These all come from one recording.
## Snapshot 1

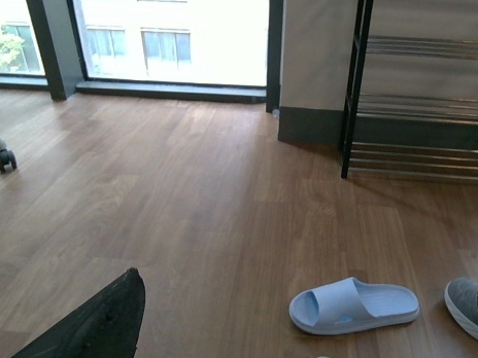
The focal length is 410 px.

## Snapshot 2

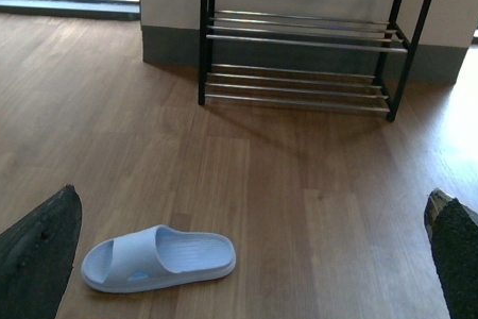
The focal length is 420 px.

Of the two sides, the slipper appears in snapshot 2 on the left.
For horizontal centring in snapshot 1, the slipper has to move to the left.
